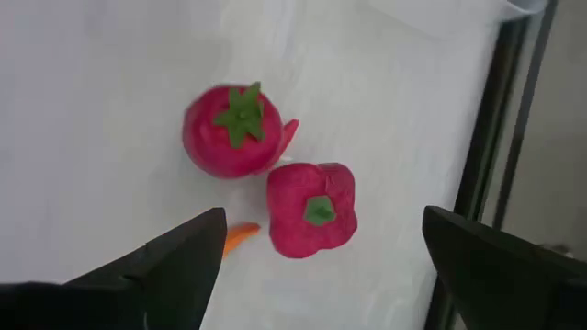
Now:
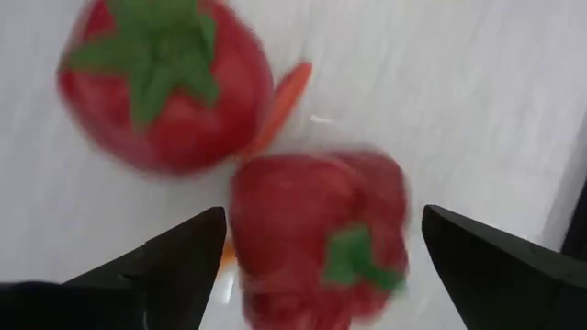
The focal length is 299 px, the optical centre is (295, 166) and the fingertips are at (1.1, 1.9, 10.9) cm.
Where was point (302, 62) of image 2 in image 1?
[293, 119]
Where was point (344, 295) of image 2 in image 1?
[314, 230]
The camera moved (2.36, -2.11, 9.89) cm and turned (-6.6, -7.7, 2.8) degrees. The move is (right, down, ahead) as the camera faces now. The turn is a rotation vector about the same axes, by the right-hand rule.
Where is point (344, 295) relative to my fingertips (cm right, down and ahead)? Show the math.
Same point in image 1: (314, 230)
Lens distortion: small
Without the rotation = (314, 230) rotated by (6.6, 7.7, -2.8) degrees = (357, 194)
Disparity in y = 194 − 295 = -101 px
Pixels from centre = 194 − 166 = 28 px
Depth = (focal length × move down − pixels from centre × move ahead) ÷ disparity = (299 × (-2.11) − 28 × 9.89) ÷ (-101) = (-630.89 − 276.92) ÷ (-101) = -907.81 ÷ (-101) = 9.0 cm
Right of the camera = (x − centre x) × depth ÷ focal length = (344 − 295) × 9.0 ÷ 299 = 1.5 cm
Down from the camera = (y − centre y) × depth ÷ focal length = (295 − 166) × 9.0 ÷ 299 = 3.9 cm
Offset = (right, down, depth) − fingertips = (1.5, 3.9, 9.0) − (1.1, 1.9, 10.9) = (0.4, 2.0, -1.9) cm
Is that point where the fingertips would close? maybe
